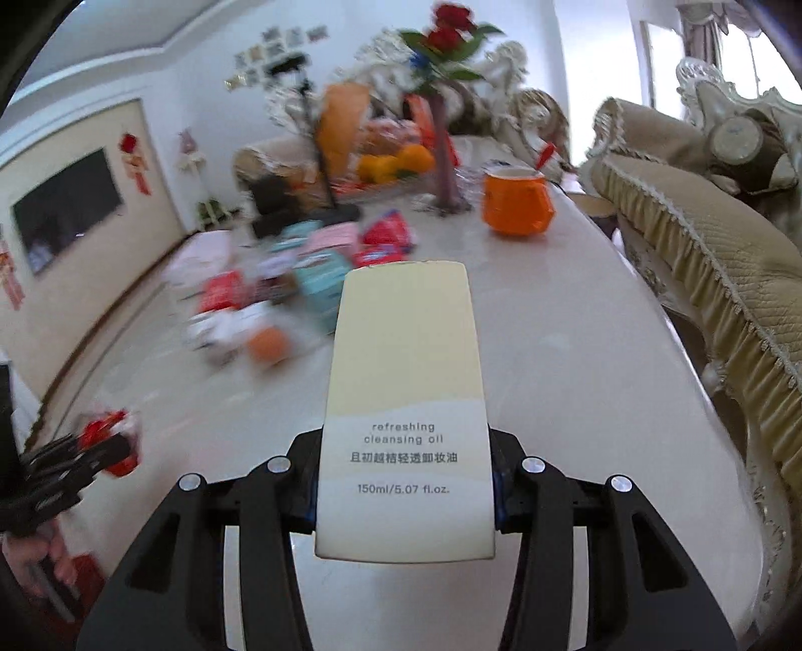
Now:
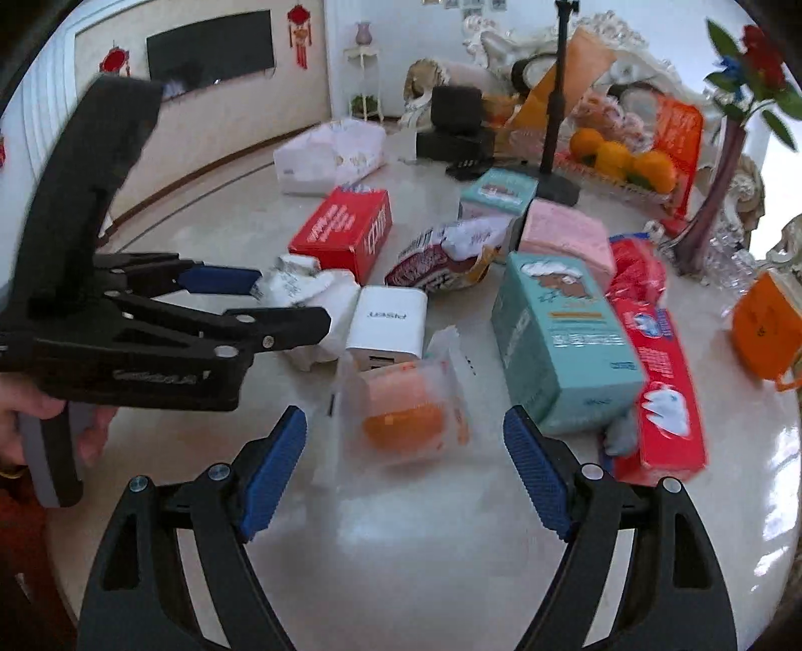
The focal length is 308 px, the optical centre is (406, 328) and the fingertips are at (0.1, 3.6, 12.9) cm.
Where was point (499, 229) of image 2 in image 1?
[290, 256]
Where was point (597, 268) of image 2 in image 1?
[341, 246]
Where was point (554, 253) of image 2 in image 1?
[318, 252]
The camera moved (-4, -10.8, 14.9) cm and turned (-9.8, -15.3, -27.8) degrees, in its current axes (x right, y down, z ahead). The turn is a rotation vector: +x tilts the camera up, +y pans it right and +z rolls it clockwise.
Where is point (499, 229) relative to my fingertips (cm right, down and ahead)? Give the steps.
In image 1: (290, 256)
Lens distortion: too large to triangulate
Depth ≈ 18.3 cm
Right of the camera ≈ 5.9 cm
Down from the camera ≈ -6.3 cm
Offset = (right, down, depth) - fingertips = (5.9, -6.3, 18.3) - (0.1, 3.6, 12.9) = (5.8, -9.9, 5.4) cm
Between the fingers? no
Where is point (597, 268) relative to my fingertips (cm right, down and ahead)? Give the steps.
In image 1: (341, 246)
Lens distortion: too large to triangulate
Depth ≈ 15.8 cm
Right of the camera ≈ 11.6 cm
Down from the camera ≈ -3.6 cm
Offset = (right, down, depth) - fingertips = (11.6, -3.6, 15.8) - (0.1, 3.6, 12.9) = (11.5, -7.2, 2.9) cm
Between the fingers? no
